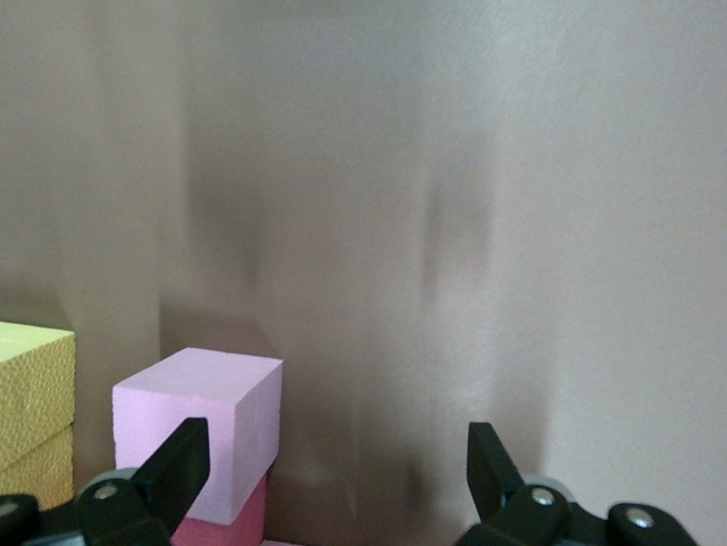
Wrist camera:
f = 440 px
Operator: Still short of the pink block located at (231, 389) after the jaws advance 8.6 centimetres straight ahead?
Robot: No.
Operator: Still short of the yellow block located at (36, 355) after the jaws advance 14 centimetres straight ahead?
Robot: No.
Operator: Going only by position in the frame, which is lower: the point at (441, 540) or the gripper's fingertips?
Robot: The point at (441, 540).
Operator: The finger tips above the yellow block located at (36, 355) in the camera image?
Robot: No.
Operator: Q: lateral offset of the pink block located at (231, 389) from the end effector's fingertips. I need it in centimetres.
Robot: Left: 5.4 centimetres.
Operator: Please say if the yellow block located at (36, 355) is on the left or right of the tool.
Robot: Left.
